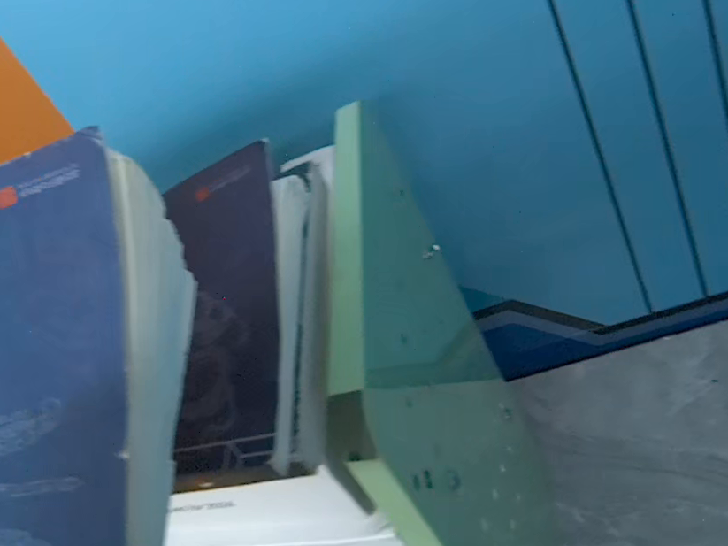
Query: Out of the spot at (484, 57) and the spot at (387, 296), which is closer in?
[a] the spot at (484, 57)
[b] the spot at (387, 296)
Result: b
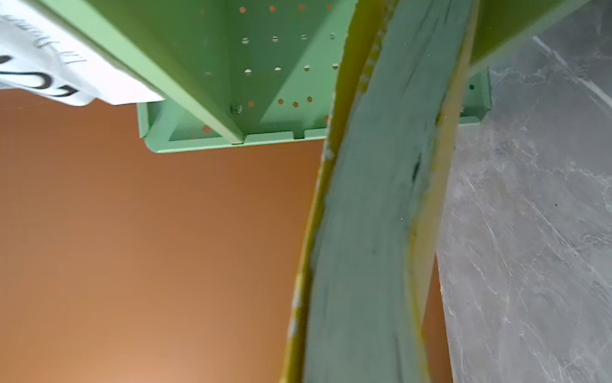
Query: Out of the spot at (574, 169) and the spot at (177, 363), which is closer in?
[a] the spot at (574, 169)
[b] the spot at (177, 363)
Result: a
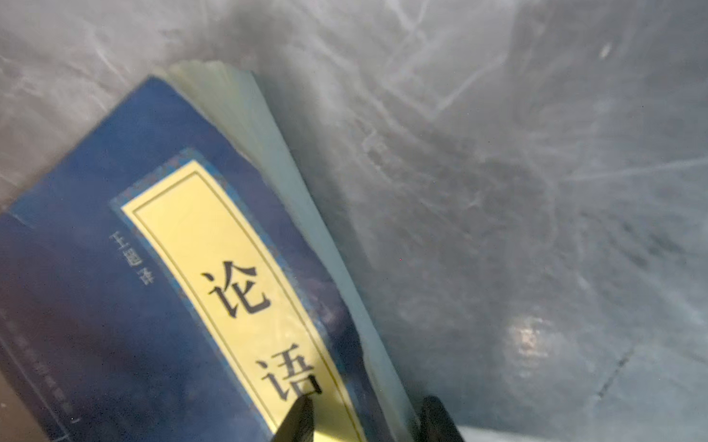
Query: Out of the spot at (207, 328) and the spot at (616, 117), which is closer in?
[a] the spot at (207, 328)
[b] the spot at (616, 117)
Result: b
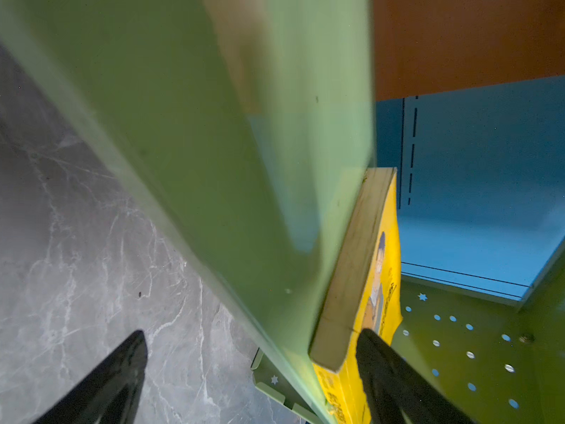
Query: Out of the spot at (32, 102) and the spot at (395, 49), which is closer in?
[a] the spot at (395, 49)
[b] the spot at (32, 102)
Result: b
